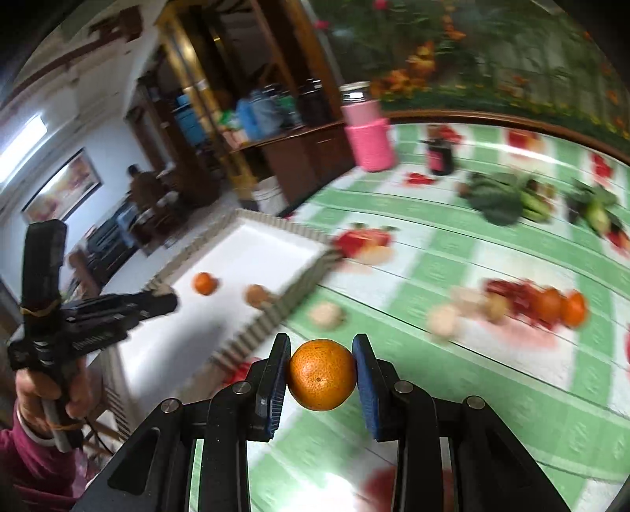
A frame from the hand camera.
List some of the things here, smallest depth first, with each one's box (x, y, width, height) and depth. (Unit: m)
- white tray: [105, 210, 234, 225], 0.252 m
- brown round ball: [245, 284, 28, 25], 0.258 m
- pink thermos bottle: [339, 82, 57, 90], 0.384 m
- wooden cabinet: [259, 122, 96, 83], 1.427 m
- white bucket: [252, 176, 35, 39], 1.883 m

